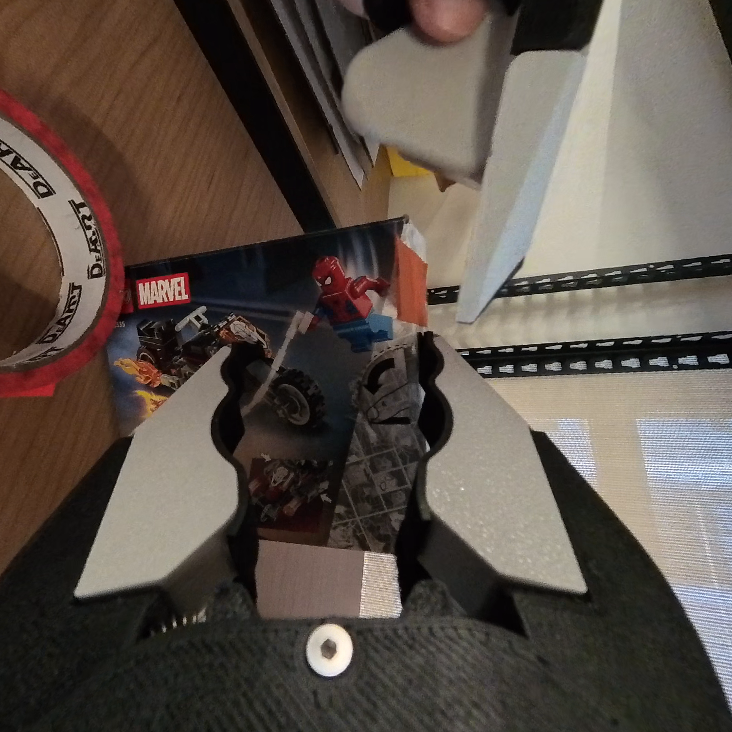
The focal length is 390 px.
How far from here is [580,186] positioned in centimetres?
68.2

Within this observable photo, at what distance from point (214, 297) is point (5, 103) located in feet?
0.288

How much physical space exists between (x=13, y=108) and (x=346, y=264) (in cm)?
12.2

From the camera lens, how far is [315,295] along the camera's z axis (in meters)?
0.130

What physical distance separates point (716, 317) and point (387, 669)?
667mm

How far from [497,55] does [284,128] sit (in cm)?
34.0

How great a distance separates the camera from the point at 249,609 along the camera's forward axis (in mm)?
56

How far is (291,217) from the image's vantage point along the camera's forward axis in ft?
1.211

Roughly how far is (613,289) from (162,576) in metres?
0.670

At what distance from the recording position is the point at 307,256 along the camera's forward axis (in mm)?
130

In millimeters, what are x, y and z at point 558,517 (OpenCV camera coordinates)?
(34, 28, 74)

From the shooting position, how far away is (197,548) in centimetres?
6.3

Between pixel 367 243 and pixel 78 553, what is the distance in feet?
0.348

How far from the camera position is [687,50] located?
741mm

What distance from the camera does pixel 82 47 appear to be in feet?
0.565

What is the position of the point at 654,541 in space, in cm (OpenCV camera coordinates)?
(31.3, 19.5, 45.3)

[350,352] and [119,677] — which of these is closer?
[119,677]

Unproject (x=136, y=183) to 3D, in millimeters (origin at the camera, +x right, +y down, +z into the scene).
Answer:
(-120, -94, 197)

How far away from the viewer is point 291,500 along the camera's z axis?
13.9 cm
